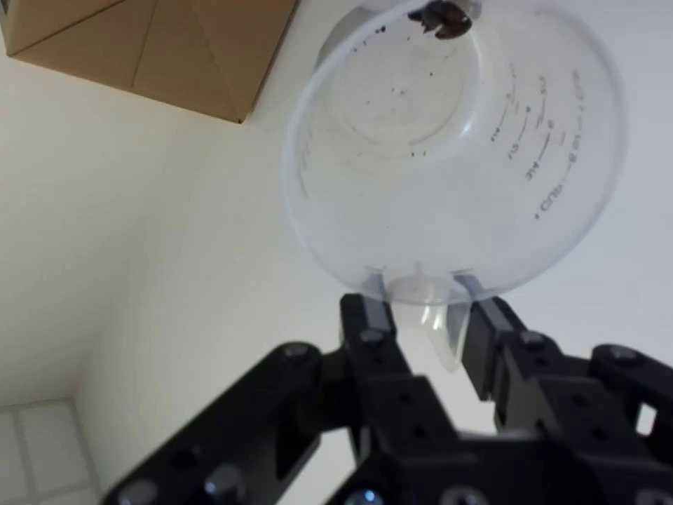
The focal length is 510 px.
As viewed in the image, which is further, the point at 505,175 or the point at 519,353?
the point at 505,175

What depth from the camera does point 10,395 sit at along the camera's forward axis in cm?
111.9

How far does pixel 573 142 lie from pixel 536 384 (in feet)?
0.271

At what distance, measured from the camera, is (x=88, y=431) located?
111.3 centimetres

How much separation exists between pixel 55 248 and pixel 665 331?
3.111ft

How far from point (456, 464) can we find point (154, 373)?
3.096 ft

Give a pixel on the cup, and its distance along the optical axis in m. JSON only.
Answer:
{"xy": [456, 203], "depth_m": 0.177}

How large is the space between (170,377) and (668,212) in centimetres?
78.3

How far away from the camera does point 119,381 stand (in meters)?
1.031

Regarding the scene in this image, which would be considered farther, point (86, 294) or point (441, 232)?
point (86, 294)

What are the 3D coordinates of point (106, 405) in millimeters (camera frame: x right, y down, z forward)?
(-480, 319, 1063)

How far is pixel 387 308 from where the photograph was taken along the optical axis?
5.75 inches

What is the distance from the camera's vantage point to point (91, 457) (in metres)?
1.093

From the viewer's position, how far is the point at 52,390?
1.175 m

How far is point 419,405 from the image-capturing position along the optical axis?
96 mm

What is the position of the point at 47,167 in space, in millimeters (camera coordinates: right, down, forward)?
(-478, -140, 839)

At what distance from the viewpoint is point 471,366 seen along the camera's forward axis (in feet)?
0.475

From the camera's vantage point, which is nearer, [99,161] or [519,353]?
[519,353]
